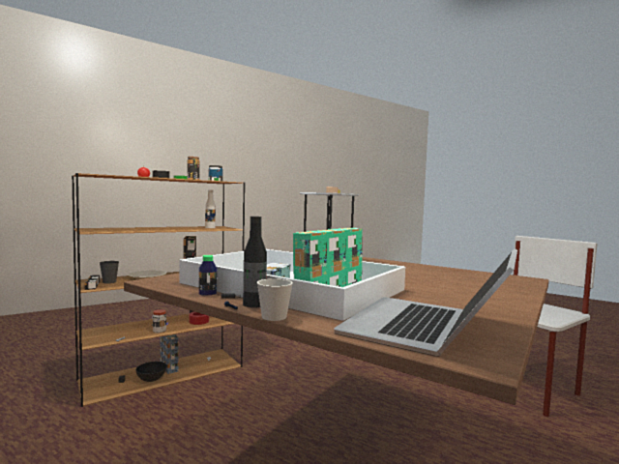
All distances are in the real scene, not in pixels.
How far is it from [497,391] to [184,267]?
3.039ft

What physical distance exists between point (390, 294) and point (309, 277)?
0.944 feet

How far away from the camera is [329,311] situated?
89.5 cm

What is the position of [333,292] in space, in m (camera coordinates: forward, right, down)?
(0.886, 0.056, 0.142)

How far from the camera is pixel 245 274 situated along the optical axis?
96.0cm

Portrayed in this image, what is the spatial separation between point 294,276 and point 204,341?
1.976 m

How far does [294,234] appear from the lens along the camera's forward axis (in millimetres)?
976

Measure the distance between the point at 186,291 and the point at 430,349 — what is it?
71.7cm

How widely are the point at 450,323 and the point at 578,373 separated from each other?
5.876 feet

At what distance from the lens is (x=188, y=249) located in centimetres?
215.4

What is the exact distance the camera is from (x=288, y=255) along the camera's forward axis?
57.03 inches

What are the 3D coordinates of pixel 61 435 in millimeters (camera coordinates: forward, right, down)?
(1608, -1059, 869)

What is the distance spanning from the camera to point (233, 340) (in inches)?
107.69

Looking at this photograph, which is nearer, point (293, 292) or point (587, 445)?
point (293, 292)

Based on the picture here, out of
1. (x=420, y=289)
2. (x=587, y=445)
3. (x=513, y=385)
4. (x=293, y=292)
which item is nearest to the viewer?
(x=513, y=385)

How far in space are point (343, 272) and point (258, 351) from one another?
1675 millimetres

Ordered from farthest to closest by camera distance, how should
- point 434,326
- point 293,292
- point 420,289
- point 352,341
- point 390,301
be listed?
point 420,289
point 390,301
point 293,292
point 434,326
point 352,341

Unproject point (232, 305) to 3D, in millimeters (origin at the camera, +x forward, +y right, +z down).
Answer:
(938, -191, 184)

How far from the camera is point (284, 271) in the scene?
3.713ft

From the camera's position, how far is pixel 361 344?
73.1cm

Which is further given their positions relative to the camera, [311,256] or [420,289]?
[420,289]

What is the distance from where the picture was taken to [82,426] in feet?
5.487
